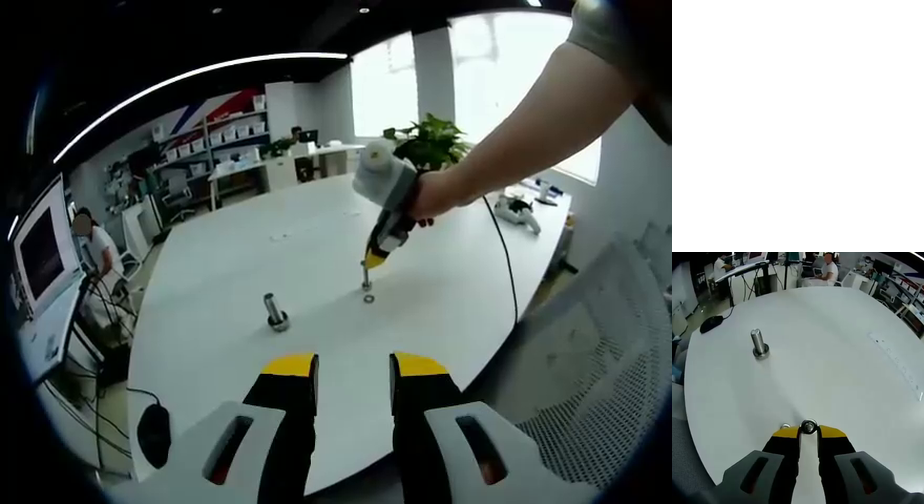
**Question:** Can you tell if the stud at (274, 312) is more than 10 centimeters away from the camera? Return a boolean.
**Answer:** True

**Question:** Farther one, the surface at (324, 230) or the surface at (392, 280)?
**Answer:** The surface at (324, 230)

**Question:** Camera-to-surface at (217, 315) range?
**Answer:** ~37.9 centimeters

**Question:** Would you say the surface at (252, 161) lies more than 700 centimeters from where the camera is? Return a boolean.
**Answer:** False

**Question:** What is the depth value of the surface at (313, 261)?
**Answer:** ~51.6 centimeters

